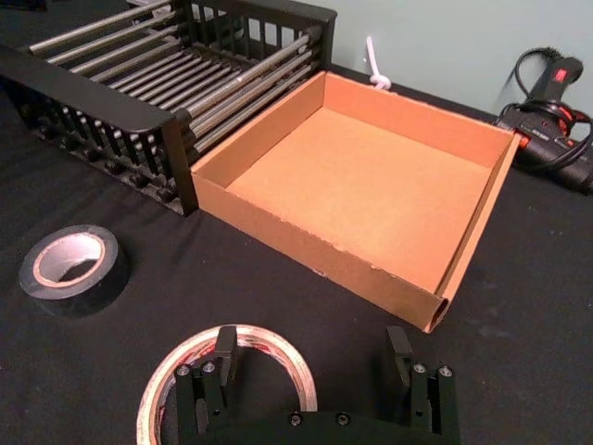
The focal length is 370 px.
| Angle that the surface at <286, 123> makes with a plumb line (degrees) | 1 deg |
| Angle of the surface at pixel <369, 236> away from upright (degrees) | 90 deg |
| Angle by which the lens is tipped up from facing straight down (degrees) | 43 deg |
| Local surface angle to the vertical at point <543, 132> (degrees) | 61 deg |
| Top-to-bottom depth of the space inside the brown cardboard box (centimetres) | 3.8 cm |
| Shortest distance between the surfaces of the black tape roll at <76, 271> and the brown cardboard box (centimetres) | 6.6 cm |
